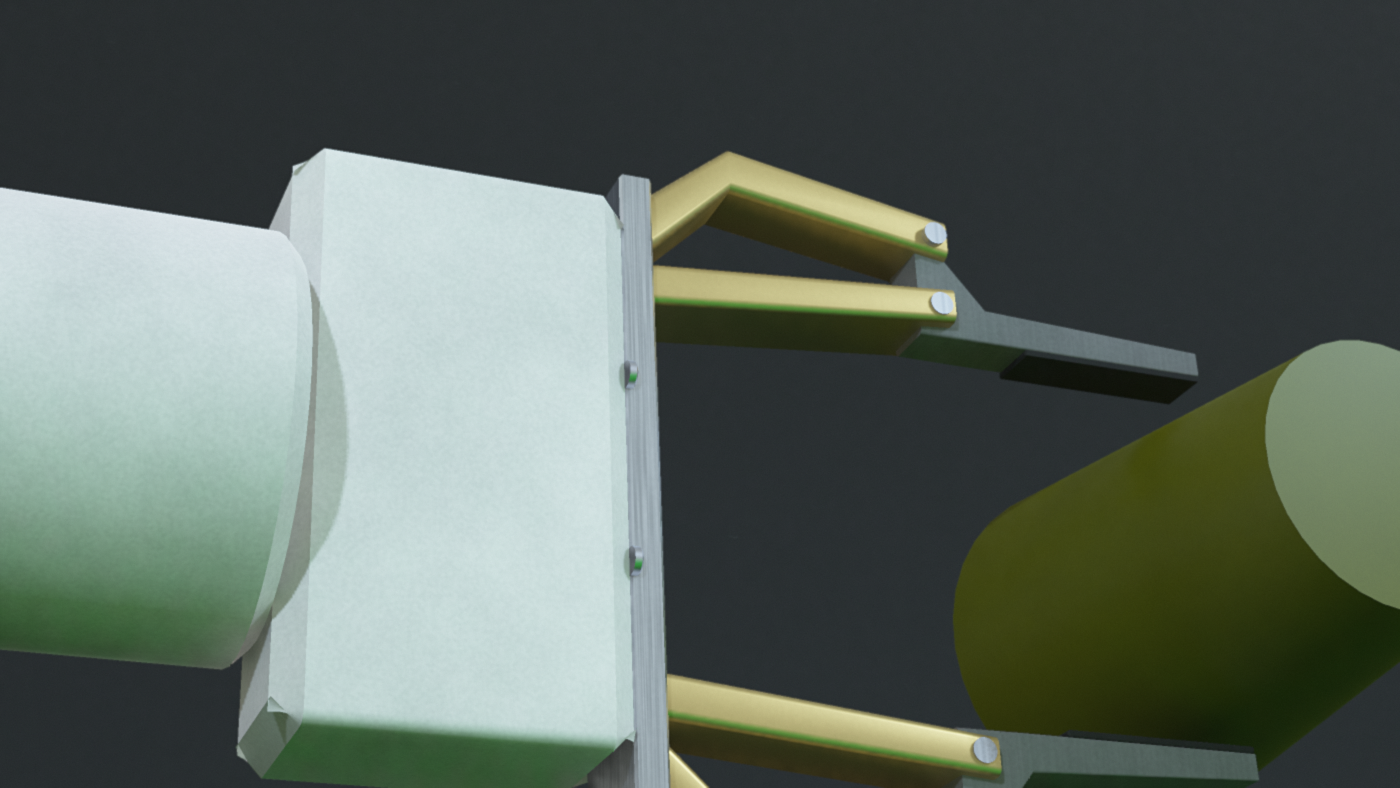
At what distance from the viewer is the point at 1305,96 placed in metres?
1.784

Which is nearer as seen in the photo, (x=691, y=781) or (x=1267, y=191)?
(x=691, y=781)

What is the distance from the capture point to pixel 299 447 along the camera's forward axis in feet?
1.118

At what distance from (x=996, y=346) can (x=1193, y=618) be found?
0.063 meters

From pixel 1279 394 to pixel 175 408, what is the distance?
0.611 ft

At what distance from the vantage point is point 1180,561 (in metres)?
0.406

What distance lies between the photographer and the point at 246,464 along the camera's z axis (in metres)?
0.336

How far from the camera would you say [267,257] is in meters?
0.353

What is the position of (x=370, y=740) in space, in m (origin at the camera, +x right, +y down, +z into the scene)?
(-0.050, 0.052, 0.348)

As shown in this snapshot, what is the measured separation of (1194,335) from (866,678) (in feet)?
1.555

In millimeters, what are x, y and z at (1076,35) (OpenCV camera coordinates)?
(281, -267, 1715)

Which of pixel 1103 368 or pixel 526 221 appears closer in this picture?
pixel 526 221

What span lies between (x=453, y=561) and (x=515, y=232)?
6.2cm

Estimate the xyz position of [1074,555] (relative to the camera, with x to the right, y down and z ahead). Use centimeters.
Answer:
(7.0, 3.0, 43.2)

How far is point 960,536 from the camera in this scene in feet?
3.563

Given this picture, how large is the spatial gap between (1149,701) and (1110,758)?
27 millimetres

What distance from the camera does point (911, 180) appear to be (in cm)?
139.8

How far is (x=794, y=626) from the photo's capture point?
0.981 m

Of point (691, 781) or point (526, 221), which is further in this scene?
point (526, 221)

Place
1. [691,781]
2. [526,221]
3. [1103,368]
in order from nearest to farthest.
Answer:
[691,781]
[526,221]
[1103,368]

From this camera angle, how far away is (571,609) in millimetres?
363

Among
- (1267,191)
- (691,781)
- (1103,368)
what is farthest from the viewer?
(1267,191)
